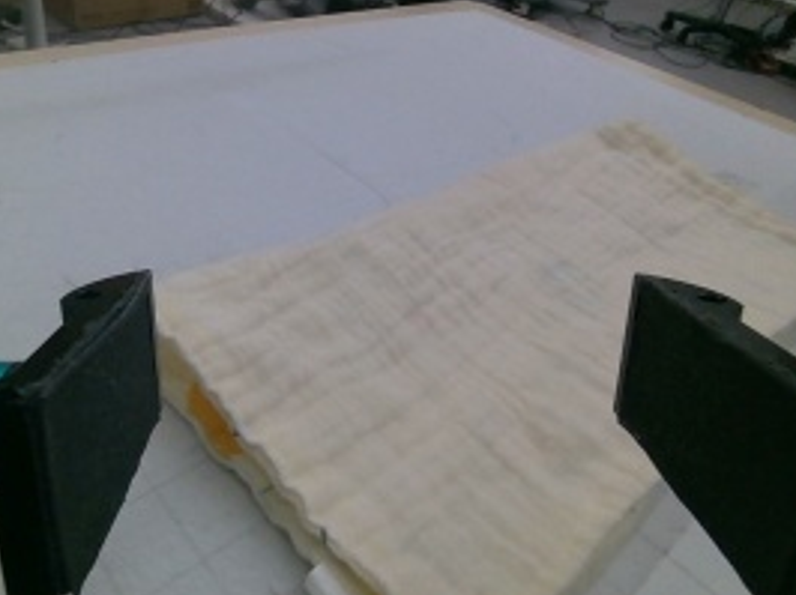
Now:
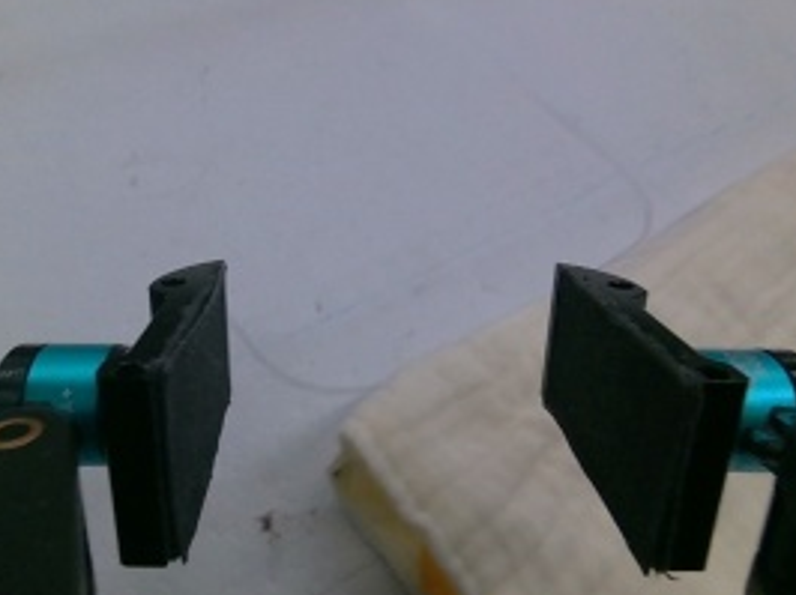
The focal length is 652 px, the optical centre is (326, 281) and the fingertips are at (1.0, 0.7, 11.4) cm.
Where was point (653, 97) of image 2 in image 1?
[403, 147]
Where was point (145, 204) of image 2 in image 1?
[6, 218]
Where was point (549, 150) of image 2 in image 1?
[321, 179]
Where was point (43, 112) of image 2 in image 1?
out of view
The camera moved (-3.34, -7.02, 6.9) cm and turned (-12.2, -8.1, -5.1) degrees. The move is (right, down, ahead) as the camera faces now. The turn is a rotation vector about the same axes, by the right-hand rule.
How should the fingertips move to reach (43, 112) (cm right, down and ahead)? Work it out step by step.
Match in image 1: out of view, so can't triangulate
Depth by eye: about 21.6 cm
Right of the camera: about -9.5 cm
Down from the camera: about -5.7 cm
Offset = (right, down, depth) - fingertips = (-9.5, -5.7, 21.6) - (1.0, 0.7, 11.4) = (-10.5, -6.4, 10.2) cm
Would the fingertips close on that exact spot? no
